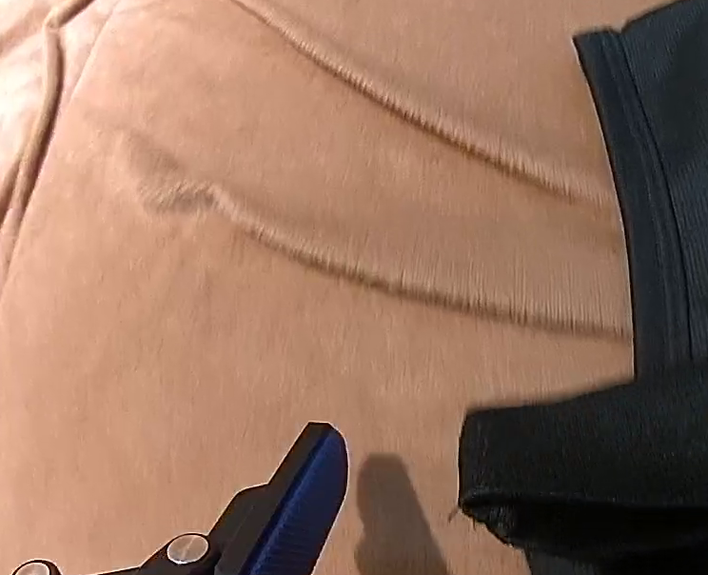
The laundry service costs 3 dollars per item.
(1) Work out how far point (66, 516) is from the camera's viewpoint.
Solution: 16.1 cm
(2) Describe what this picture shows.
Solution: A gripper finger with a blue pad reaches over a wrinkled tan plush fabric, with dark folded cloth lying on the right side.
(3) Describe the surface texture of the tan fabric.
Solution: It looks soft and plush, with a few raised wrinkles running across it.
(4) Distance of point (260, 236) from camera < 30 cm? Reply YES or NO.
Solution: YES
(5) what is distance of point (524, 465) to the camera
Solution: 9.7 cm
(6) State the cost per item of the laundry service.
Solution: The laundry service costs 3 dollars per item.
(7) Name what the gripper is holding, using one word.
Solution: Nothing
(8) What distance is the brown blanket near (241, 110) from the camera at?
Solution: 19.8 cm
